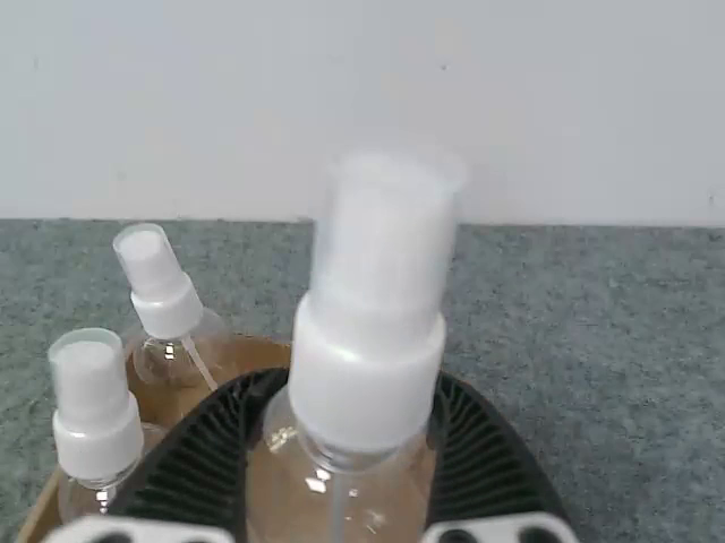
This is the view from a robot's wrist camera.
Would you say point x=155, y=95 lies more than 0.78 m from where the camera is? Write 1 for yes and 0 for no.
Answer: 0
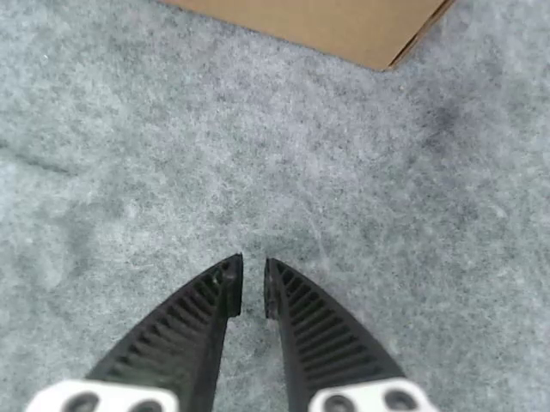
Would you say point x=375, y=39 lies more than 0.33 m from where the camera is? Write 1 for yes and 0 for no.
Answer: 0
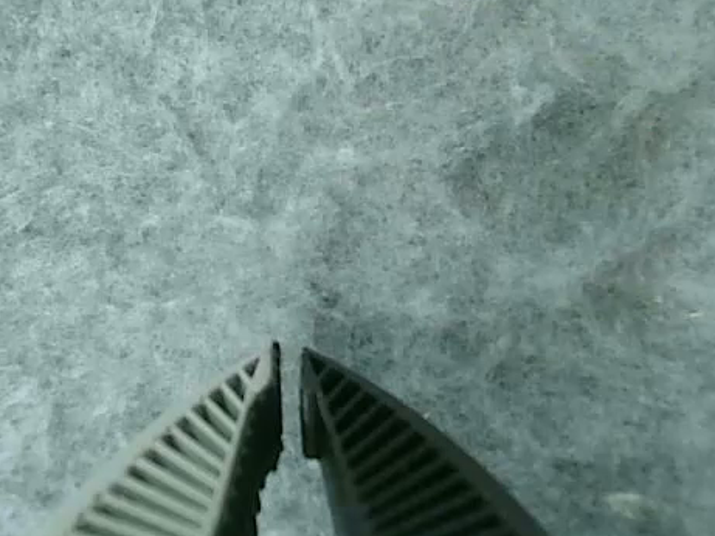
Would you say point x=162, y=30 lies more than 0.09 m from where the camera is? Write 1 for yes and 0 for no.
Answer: 1
